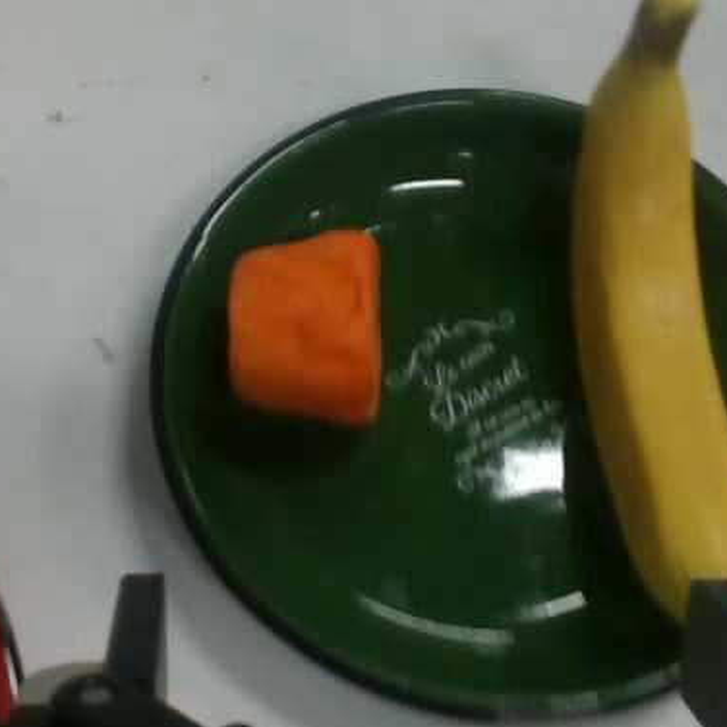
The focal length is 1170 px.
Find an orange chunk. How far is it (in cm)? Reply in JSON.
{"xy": [306, 298], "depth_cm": 36.9}
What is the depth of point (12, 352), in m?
0.428
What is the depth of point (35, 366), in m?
0.425
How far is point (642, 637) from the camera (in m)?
0.365
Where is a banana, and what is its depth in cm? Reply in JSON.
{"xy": [658, 410], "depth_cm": 36.3}
